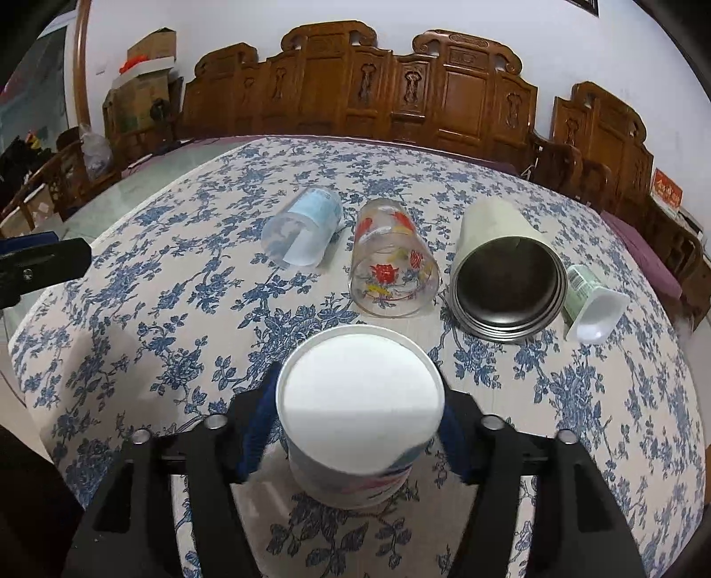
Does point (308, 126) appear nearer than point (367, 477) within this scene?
No

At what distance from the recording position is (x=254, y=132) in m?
1.282

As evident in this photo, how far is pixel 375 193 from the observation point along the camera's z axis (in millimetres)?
384

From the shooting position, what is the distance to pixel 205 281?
0.234 meters

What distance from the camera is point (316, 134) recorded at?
3.968ft

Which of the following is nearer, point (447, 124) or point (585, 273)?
point (585, 273)

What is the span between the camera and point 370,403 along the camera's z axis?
0.078 m

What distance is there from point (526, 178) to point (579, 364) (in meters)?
1.047

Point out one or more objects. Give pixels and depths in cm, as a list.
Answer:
- paper cup [356,414]: 7.5 cm

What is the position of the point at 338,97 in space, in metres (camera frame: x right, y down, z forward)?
(-0.074, -0.996, 1.083)

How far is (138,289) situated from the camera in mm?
223

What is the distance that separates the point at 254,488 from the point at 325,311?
13.9 centimetres

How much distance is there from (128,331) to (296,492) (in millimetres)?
200

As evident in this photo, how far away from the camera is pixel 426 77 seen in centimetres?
92.0

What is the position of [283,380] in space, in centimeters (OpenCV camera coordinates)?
(-2.2, 2.6, 8.2)

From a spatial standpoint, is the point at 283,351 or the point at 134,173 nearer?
the point at 283,351

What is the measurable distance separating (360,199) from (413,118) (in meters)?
1.021

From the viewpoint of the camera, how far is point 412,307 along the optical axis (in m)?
0.216
